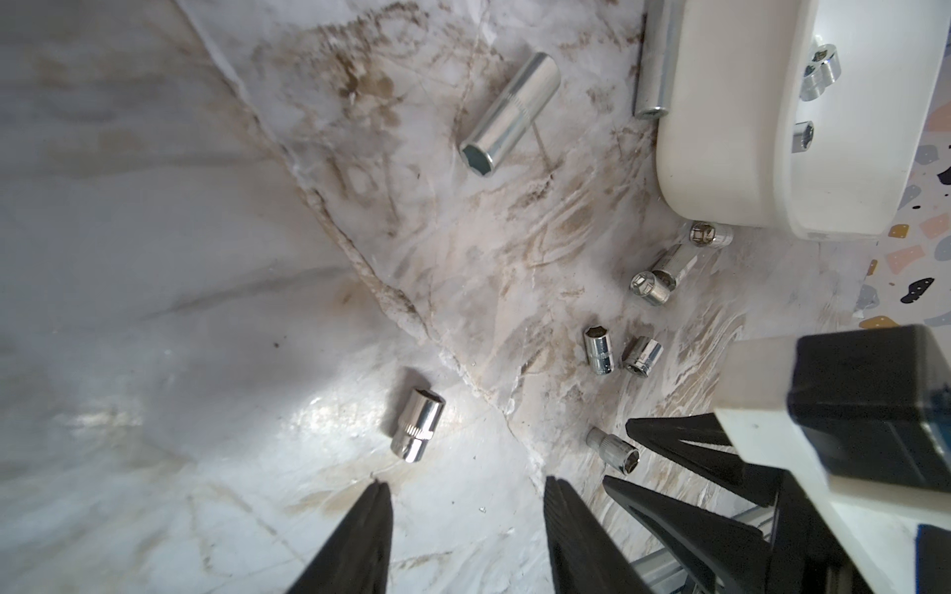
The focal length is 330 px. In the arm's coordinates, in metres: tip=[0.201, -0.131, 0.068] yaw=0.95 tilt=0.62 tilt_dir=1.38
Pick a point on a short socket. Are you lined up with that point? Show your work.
Short socket: pixel (424, 407)
Spot straight below the gripper: (408, 422)
Gap right in the image ≈ 0.006 m
Gap up in the image ≈ 0.005 m
Image right, in the arm's axes = (cos(yaw), sin(yaw)) = (cos(0.95), sin(0.95)) = (0.582, 0.813)
Image up, in the arm's axes = (-sin(yaw), cos(yaw)) = (-0.813, 0.582)
Move = gap right · image right + gap up · image up = 0.006 · (0.582, 0.813) + 0.005 · (-0.813, 0.582) = (-0.001, 0.008) m
Target = tip + move = (0.201, -0.131) + (-0.001, 0.008) = (0.200, -0.123) m
Distance to move = √((-0.001)² + 0.008²) = 0.008 m
Lined up (within 0.02 m)? 0.008 < 0.02, so yes
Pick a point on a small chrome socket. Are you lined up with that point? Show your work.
Small chrome socket: pixel (619, 454)
Spot straight below the gripper: (408, 422)
Gap right in the image ≈ 0.125 m
Gap up in the image ≈ -0.052 m
Image right, in the arm's axes = (cos(yaw), sin(yaw)) = (cos(0.95), sin(0.95)) = (0.582, 0.813)
Image up, in the arm's axes = (-sin(yaw), cos(yaw)) = (-0.813, 0.582)
Move = gap right · image right + gap up · image up = 0.125 · (0.582, 0.813) + (-0.052) · (-0.813, 0.582) = (0.115, 0.071) m
Target = tip + move = (0.201, -0.131) + (0.115, 0.071) = (0.316, -0.060) m
Distance to move = √(0.115² + 0.071²) = 0.135 m
Lined up (within 0.02 m)? 0.135 ≥ 0.02, so no
